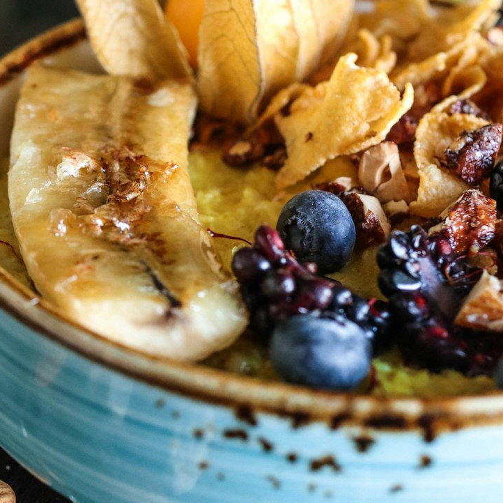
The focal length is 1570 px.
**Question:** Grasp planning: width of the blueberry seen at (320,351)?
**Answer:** 1.4 cm

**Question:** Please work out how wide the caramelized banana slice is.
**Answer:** 2.9 cm

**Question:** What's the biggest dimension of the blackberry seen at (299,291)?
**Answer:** 2.5 cm

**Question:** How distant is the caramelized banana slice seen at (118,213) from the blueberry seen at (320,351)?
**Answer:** 4.8 cm

